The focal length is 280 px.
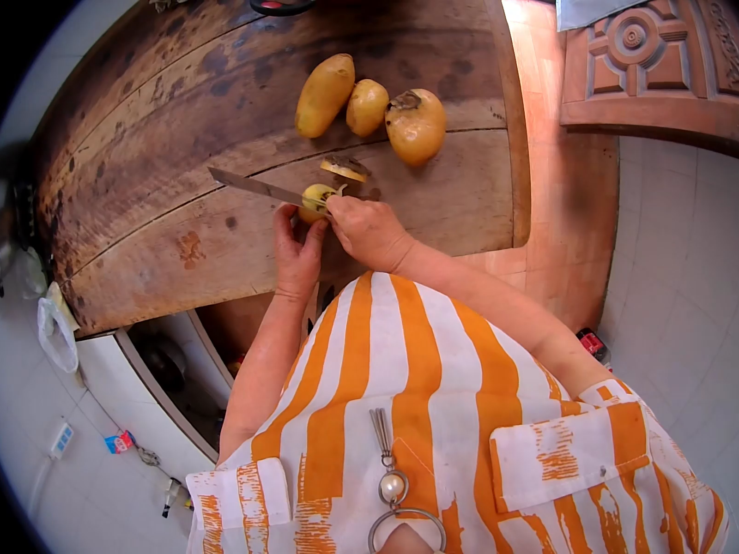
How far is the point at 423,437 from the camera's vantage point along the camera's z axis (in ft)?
0.423

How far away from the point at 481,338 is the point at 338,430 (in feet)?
0.390

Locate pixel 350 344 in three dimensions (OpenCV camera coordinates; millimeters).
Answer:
(-16, 55, 226)

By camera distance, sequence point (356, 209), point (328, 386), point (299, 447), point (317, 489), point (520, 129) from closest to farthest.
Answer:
point (317, 489) → point (299, 447) → point (328, 386) → point (356, 209) → point (520, 129)

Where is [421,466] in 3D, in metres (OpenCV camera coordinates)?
(0.023, 0.095, 0.117)

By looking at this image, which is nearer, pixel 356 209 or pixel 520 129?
pixel 356 209

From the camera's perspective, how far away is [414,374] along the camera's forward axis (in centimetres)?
17.5

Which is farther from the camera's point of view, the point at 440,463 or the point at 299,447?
the point at 299,447

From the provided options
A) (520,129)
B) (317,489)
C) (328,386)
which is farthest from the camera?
(520,129)

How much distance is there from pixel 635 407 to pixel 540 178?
1.168 m

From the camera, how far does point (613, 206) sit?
0.988 metres

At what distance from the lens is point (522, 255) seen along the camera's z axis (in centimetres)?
114.0

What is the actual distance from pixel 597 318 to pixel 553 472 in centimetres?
167.4

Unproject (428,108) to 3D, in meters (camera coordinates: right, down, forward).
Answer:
(0.064, -0.202, 0.289)

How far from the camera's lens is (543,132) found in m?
0.908

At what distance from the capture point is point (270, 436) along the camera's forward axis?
14.2 centimetres

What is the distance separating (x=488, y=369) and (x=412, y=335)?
68 mm

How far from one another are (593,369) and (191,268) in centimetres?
59.0

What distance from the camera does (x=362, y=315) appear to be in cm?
26.2

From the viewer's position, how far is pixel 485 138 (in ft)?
1.149

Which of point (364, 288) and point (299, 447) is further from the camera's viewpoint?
point (364, 288)

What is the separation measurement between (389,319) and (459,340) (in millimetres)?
69

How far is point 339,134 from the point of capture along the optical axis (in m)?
0.351
